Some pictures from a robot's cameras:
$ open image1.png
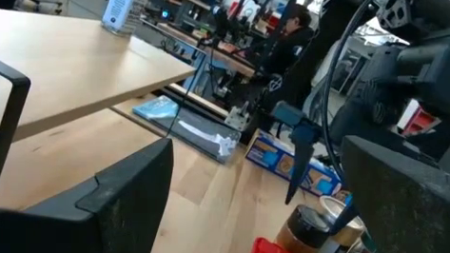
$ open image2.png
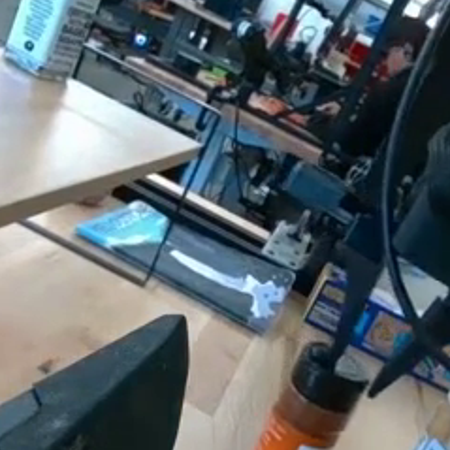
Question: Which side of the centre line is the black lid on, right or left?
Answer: right

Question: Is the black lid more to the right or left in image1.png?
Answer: right

